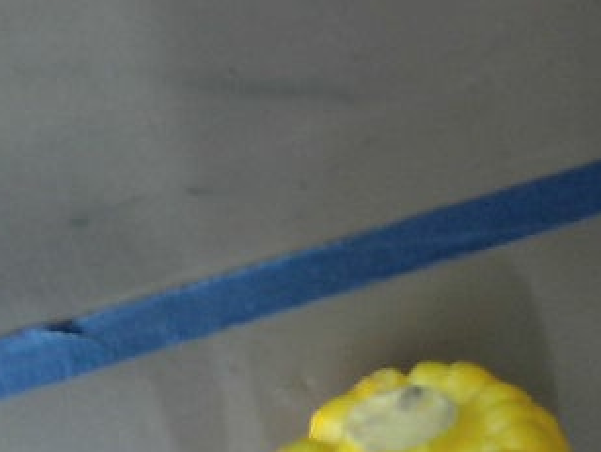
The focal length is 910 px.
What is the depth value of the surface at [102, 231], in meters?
0.143 meters
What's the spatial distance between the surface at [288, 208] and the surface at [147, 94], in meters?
0.028 meters
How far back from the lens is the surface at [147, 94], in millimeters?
135 millimeters
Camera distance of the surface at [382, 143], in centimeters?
14.2 centimeters
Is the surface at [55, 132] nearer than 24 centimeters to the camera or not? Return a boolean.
True
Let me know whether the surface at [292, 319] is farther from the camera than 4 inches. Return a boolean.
True
